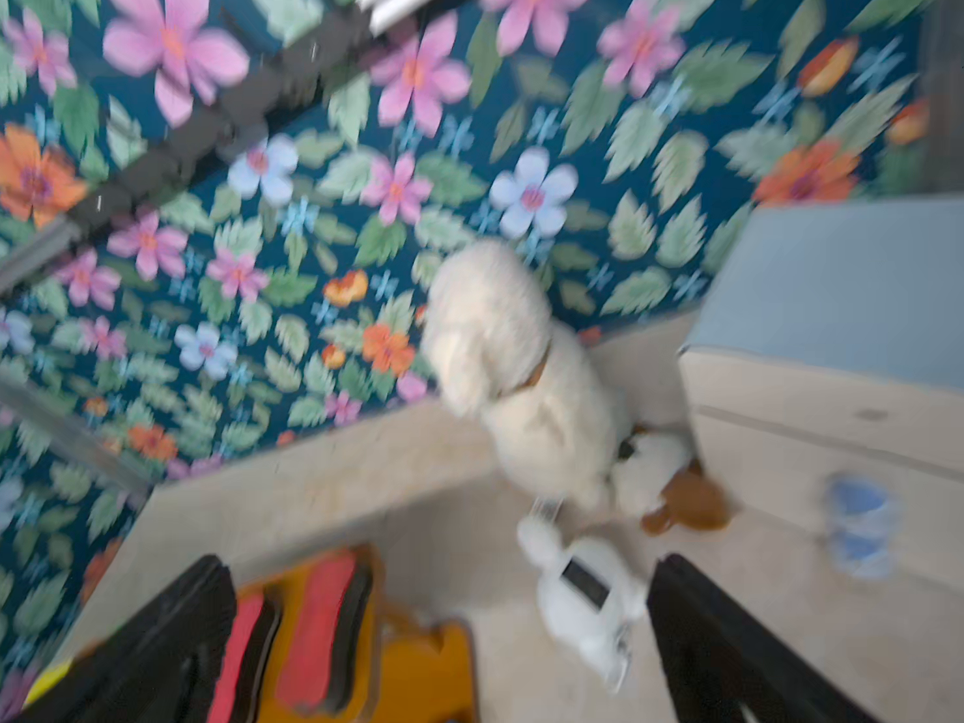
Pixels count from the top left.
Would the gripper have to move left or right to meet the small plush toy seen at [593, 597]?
right
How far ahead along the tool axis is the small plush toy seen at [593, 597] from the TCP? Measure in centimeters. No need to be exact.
13 centimeters
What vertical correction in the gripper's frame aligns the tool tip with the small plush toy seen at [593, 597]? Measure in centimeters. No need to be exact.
down by 21 centimeters
